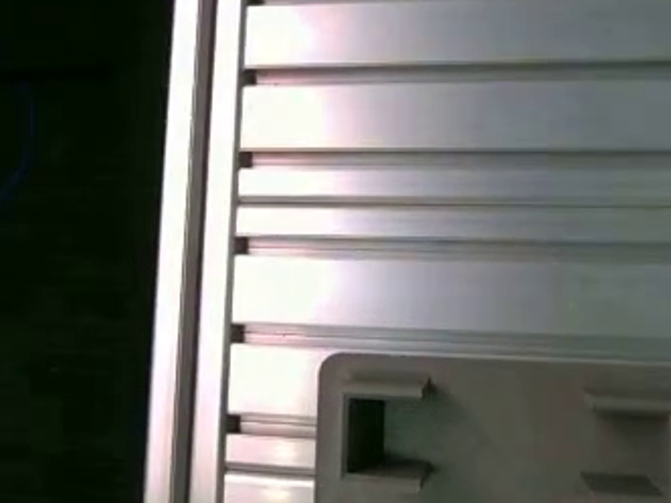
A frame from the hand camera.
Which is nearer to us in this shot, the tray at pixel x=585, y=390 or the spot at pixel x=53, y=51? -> the tray at pixel x=585, y=390
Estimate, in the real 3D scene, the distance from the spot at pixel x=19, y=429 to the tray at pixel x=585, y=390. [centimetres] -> 116.8 cm
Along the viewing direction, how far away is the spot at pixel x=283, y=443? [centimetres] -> 35.2 cm
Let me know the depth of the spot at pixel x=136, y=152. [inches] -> 50.8 in
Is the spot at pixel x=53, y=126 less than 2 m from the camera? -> yes
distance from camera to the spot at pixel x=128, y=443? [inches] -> 51.2 in
